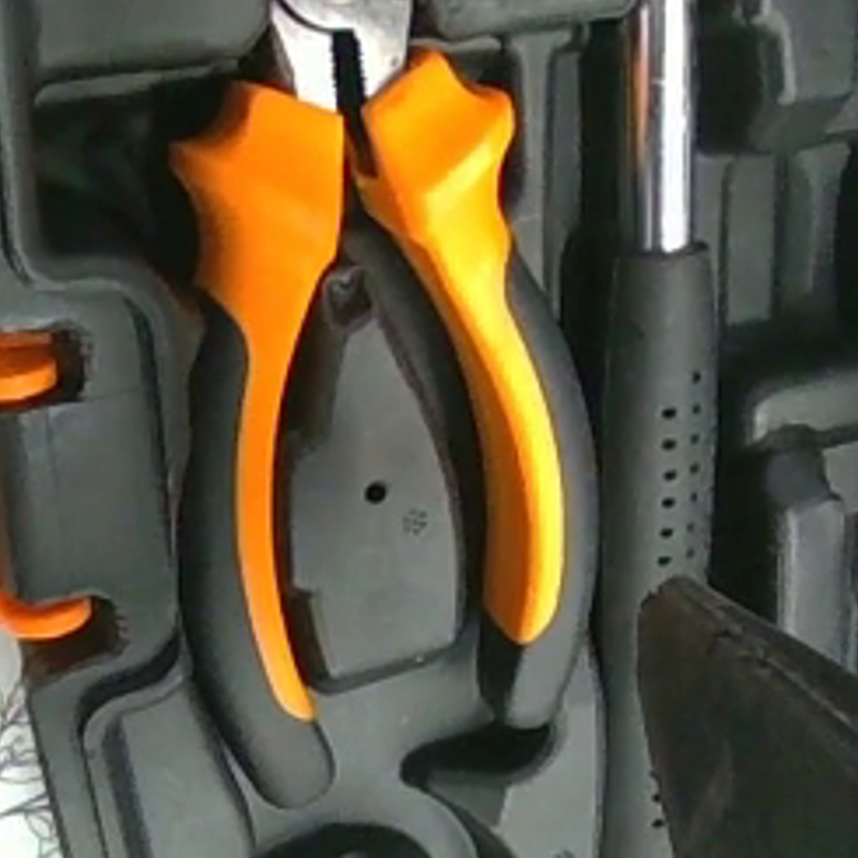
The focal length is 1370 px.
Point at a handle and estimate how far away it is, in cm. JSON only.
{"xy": [260, 173], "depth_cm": 15.1}
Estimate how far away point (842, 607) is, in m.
0.208
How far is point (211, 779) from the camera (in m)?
0.169
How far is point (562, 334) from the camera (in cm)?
18.8
